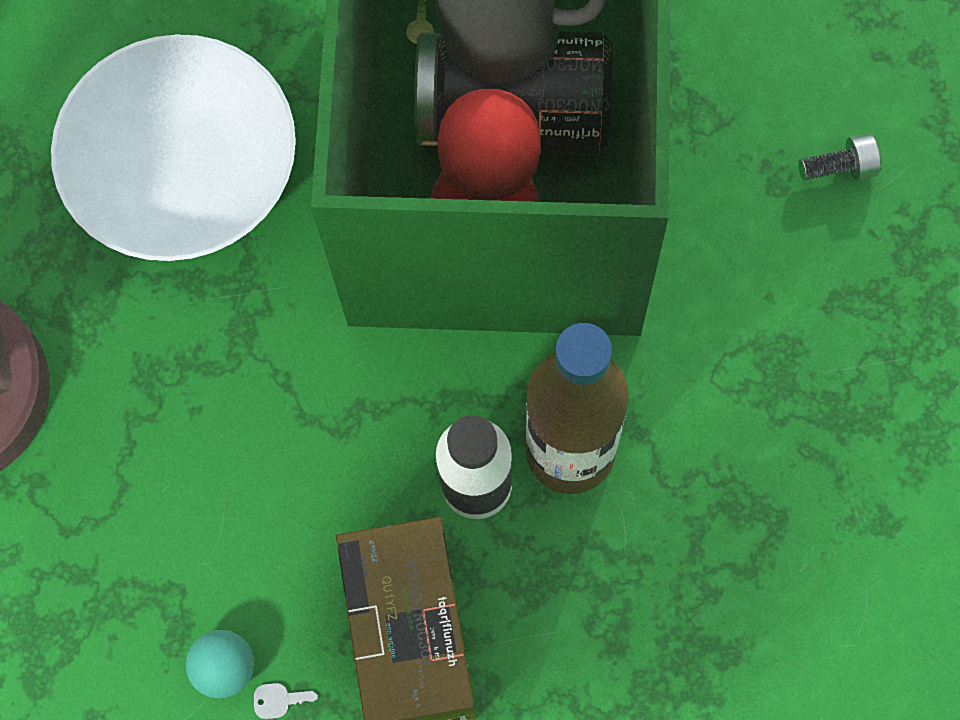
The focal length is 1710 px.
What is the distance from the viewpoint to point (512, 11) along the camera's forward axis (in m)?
1.05

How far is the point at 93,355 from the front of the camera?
116.6 centimetres

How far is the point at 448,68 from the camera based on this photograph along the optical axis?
112.8cm

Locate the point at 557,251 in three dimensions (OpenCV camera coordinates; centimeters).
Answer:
(4.6, -6.4, 101.0)

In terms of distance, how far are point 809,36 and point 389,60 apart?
301 millimetres

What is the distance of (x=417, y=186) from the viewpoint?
46.99 inches

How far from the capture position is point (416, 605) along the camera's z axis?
1.04m

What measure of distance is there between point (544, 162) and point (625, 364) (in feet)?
0.51

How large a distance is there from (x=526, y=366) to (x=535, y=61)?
0.671 feet

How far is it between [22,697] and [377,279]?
35.5cm

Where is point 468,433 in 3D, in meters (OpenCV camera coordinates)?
(-0.007, 0.044, 1.016)

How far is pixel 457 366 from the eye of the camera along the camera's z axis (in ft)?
3.80

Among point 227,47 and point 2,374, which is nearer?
point 2,374

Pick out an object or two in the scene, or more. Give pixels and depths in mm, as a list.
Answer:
- key [278,700]: 1094 mm
- box [405,623]: 1035 mm

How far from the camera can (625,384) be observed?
3.298 ft

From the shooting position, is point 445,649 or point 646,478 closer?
point 445,649

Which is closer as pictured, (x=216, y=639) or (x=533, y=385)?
(x=533, y=385)

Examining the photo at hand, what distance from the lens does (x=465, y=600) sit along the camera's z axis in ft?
3.65
